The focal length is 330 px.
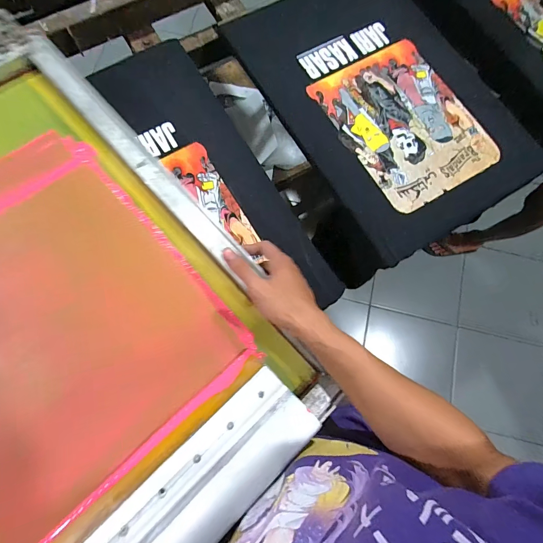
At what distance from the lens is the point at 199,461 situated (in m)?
0.377

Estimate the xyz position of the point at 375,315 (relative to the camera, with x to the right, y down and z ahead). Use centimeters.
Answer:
(54.0, 22.5, 175.1)

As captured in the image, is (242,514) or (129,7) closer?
(242,514)

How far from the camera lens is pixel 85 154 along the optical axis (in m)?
0.493

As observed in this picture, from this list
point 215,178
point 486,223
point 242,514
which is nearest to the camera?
point 242,514

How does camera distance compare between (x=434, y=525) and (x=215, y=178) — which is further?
(x=215, y=178)

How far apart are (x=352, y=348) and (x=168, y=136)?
0.490 meters

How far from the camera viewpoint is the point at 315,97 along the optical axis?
64.2cm

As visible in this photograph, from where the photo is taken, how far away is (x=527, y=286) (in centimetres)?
154.7

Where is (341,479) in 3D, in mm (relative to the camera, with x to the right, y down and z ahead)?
(70, 209, 340)

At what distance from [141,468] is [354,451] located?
243 mm

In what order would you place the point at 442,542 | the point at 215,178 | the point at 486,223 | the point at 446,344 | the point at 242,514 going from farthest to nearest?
the point at 446,344
the point at 486,223
the point at 215,178
the point at 242,514
the point at 442,542

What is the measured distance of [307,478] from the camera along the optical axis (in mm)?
342

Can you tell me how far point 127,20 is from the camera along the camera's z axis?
0.651 m

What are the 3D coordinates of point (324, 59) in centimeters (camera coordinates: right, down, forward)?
(10.5, -42.4, 66.0)

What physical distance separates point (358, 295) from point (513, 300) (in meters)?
0.697

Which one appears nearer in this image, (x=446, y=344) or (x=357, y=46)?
(x=357, y=46)

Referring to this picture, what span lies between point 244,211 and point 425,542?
1.589ft

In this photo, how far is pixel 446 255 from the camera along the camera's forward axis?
154.6cm

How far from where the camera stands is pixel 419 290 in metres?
1.579

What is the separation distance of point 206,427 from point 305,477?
12.6 centimetres

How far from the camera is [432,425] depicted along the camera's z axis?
0.352 m

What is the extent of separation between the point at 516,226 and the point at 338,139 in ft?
3.267
